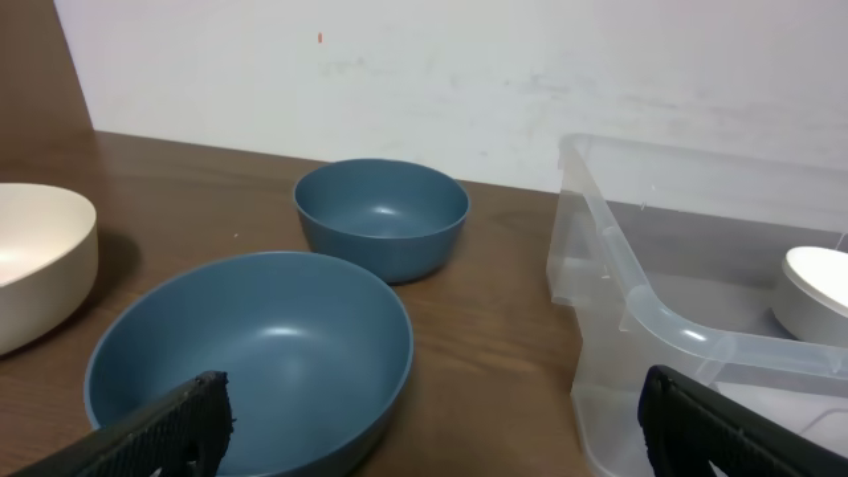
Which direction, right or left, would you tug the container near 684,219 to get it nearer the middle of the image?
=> Left.
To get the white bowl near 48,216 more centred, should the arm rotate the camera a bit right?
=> No.
